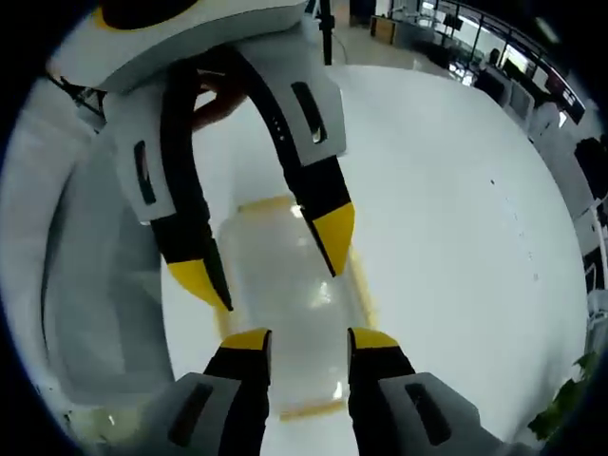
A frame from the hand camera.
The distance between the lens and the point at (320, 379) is 7 inches.
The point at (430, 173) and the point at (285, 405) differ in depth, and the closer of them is the point at (285, 405).
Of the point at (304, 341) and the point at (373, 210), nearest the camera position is the point at (304, 341).
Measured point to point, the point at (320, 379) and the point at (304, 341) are 2 inches apart.
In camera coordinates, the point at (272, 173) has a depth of 11 inches.
